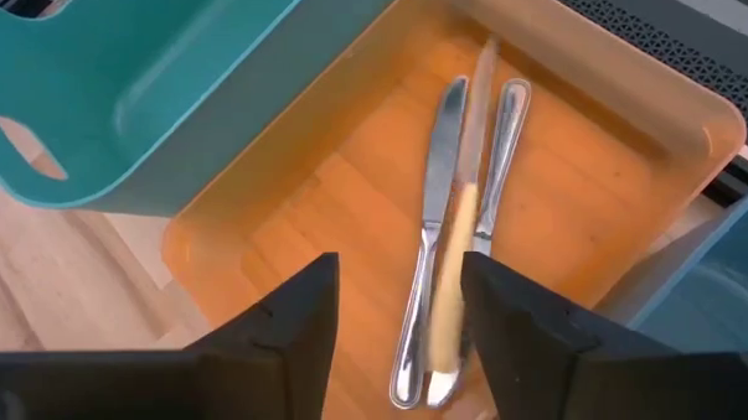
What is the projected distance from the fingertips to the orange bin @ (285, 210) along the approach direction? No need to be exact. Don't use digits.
seventeen centimetres
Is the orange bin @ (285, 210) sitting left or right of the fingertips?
left
